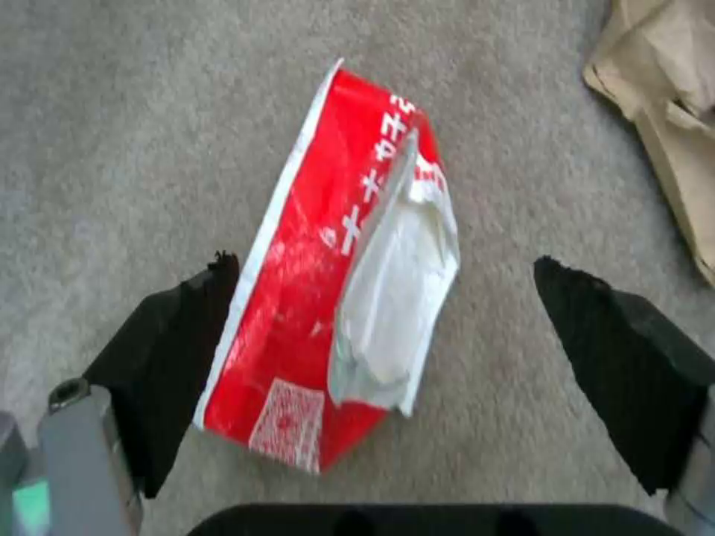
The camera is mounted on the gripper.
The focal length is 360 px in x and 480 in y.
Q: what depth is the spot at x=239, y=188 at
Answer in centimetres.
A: That's 20.2cm.
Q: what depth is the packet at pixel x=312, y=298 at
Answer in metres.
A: I'd estimate 0.176m.
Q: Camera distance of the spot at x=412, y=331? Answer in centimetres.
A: I'd say 17.8cm.
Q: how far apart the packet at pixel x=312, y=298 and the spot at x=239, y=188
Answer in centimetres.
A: Looks like 6.8cm.
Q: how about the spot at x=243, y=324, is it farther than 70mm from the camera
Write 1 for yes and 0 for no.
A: 1
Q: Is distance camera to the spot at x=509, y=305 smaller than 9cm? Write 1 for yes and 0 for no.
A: 0
